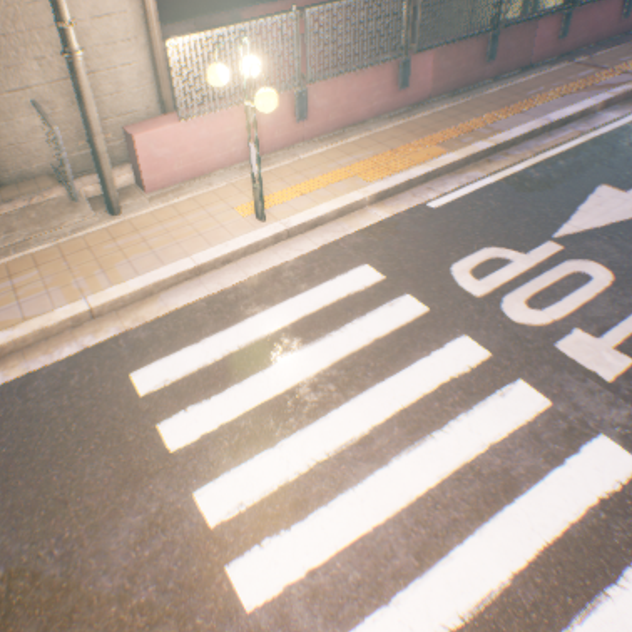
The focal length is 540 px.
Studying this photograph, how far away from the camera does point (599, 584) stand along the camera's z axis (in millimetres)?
4228

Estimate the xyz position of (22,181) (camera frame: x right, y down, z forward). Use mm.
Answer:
(-4808, -2196, 8022)

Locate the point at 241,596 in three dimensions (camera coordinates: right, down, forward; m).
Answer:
(-0.56, 1.92, 4.09)

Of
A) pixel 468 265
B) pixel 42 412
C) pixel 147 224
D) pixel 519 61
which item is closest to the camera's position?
pixel 42 412

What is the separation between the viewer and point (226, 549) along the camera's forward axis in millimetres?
4314

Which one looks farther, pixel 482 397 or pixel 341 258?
pixel 341 258

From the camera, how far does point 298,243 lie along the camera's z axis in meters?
7.24

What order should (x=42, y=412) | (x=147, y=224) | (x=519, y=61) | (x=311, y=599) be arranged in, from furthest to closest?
(x=519, y=61), (x=147, y=224), (x=42, y=412), (x=311, y=599)

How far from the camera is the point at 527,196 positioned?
8.04m

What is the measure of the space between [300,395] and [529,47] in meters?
10.1

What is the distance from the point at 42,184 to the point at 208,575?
6.54m

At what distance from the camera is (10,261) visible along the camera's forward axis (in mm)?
6708

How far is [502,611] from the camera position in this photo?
4.09 metres

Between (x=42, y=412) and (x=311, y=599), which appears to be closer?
(x=311, y=599)

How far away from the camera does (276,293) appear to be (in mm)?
6498

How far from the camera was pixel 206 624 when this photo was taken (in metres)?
3.95

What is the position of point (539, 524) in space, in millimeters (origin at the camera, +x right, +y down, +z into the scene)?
(1615, 1485, 4519)

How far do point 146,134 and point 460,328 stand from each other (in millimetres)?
5032

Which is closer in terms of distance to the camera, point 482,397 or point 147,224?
point 482,397

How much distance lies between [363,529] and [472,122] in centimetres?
760

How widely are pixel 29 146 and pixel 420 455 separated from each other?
23.7 feet

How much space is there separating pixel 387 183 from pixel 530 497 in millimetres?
4797

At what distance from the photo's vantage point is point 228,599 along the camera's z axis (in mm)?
4070
